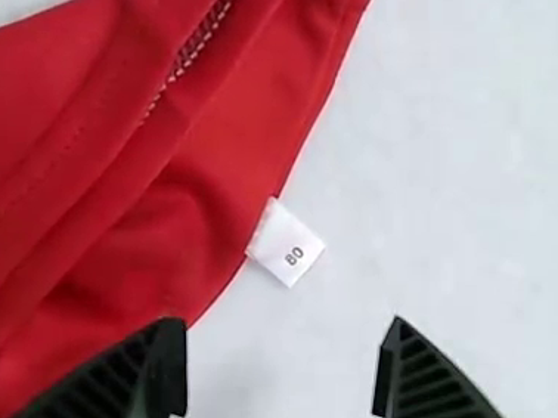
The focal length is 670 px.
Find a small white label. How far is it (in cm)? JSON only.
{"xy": [284, 245], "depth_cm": 16.1}
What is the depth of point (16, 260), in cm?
15.2
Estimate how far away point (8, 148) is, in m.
0.152
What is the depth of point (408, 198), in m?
0.159
